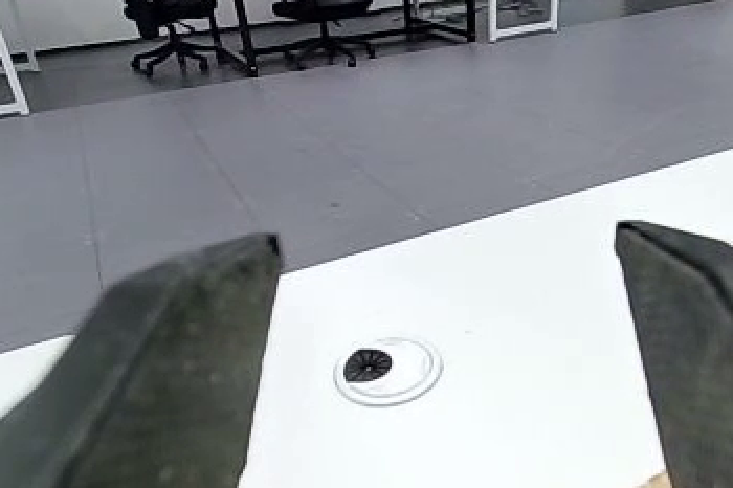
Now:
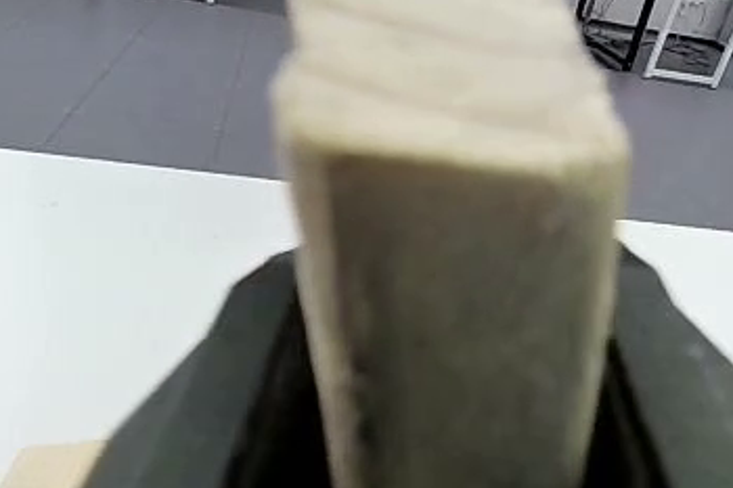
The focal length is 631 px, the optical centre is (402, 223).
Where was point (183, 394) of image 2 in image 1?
on the gripper
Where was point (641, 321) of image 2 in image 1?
on the gripper
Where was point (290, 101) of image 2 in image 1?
moved
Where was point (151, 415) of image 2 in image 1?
on the gripper
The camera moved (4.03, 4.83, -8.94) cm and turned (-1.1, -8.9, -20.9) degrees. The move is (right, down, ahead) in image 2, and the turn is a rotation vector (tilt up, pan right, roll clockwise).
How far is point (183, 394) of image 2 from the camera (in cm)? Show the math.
Match in image 1: it moves with the camera, so can't triangulate
Depth ≈ 6.0 cm
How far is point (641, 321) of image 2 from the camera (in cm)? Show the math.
Match in image 1: it moves with the camera, so can't triangulate
Depth ≈ 6.7 cm
